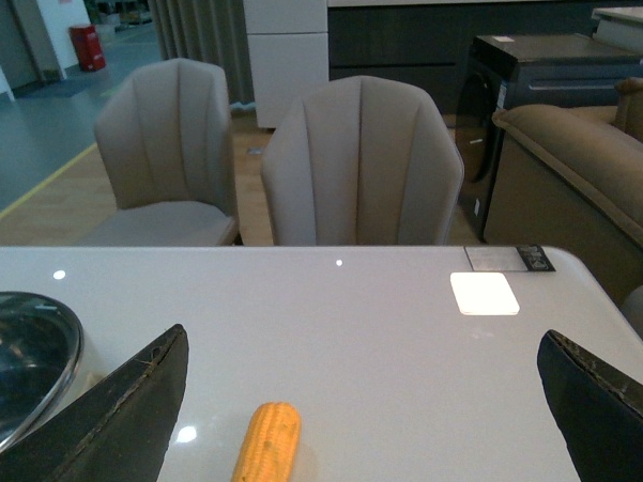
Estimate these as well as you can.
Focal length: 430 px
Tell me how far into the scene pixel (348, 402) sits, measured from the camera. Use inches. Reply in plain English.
Looking through the camera, pixel (348, 402) is about 19.5 inches away.
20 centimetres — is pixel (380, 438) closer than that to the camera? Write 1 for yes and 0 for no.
0
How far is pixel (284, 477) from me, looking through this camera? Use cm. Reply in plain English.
The z-distance from the camera to pixel (284, 477) is 36.9 centimetres.
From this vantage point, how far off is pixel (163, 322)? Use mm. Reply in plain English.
Pixel (163, 322) lies at roughly 632 millimetres from the camera.
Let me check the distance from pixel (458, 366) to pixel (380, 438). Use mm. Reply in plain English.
The distance separating pixel (458, 366) and pixel (380, 438) is roughly 156 millimetres.
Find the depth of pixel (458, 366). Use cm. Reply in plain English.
Looking through the camera, pixel (458, 366) is about 54.6 centimetres away.
